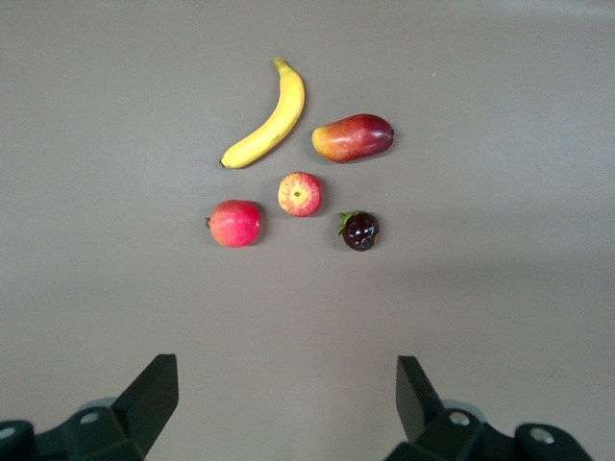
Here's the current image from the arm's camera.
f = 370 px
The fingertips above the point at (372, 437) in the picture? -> yes
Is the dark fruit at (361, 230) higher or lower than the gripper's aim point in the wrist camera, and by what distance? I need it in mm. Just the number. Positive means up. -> 32
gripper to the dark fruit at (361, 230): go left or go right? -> right
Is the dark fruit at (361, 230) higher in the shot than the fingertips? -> yes
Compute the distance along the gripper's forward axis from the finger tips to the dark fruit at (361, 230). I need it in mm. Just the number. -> 406
